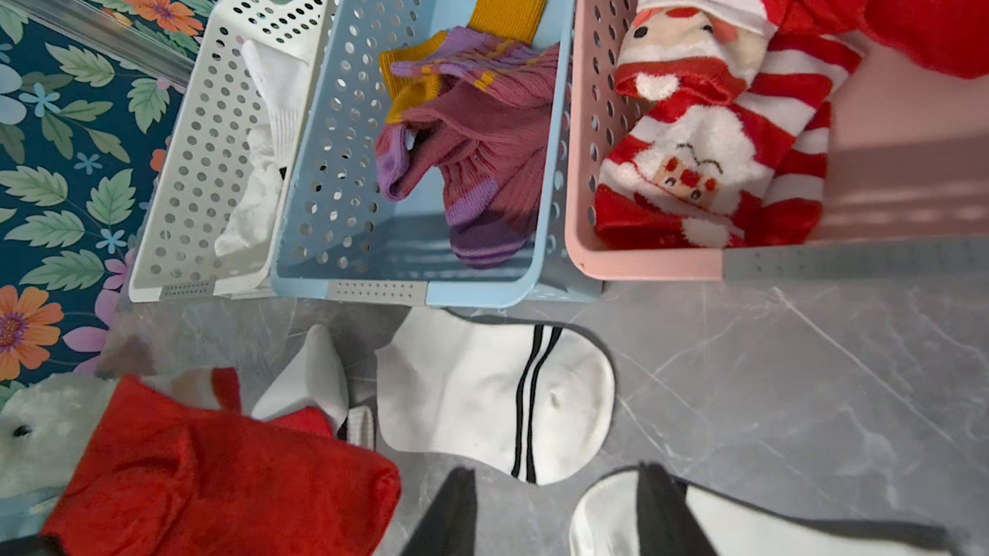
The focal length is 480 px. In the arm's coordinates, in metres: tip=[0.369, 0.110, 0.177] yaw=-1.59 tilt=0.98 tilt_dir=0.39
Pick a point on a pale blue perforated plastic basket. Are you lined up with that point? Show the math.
Pale blue perforated plastic basket: pixel (361, 246)
Spot straight below the gripper: (724, 463)
Error right in the image ≈ -0.240 m
Error up in the image ≈ 0.134 m
Image right, in the arm's axes = (cos(yaw), sin(yaw)) = (cos(-1.59), sin(-1.59)) = (-0.019, -1.000)
Image up, in the arm's axes = (-sin(yaw), cos(yaw)) = (1.000, -0.019)
Move = error right × image right + error up × image up = -0.240 × (-0.019, -1.000) + 0.134 × (1.000, -0.019) = (0.139, 0.237) m
Goal = tip + move = (0.369, 0.110) + (0.139, 0.237) = (0.508, 0.347) m
Distance to move = √(0.139² + 0.237²) = 0.275 m
Lined up (within 0.02 m)? 0.275 ≥ 0.02, so no
